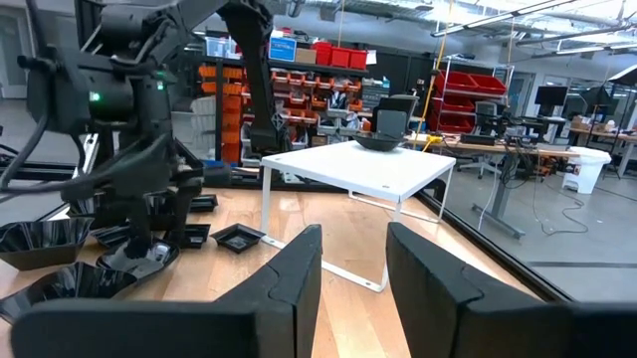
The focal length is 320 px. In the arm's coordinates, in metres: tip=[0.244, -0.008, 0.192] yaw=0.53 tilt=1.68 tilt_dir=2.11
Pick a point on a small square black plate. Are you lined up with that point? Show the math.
Small square black plate: pixel (237, 238)
Spot straight below the gripper: below the picture
Offset right in the picture: about -0.126 m
Offset up in the picture: about 0.368 m
Picture right, in the arm's axes = (cos(yaw), sin(yaw)) = (cos(0.53), sin(0.53)) = (0.863, 0.506)
Picture up, in the arm's axes = (-sin(yaw), cos(yaw)) = (-0.506, 0.863)
Move = offset right * picture right + offset up * picture up = -0.126 * (0.863, 0.506) + 0.368 * (-0.506, 0.863) = (-0.295, 0.254) m
Target = tip + move = (0.244, -0.008) + (-0.295, 0.254) = (-0.051, 0.246) m
Distance to move = sqrt((-0.295)^2 + 0.254^2) = 0.389 m
Lined up (within 0.02 m)? 0.389 >= 0.02, so no
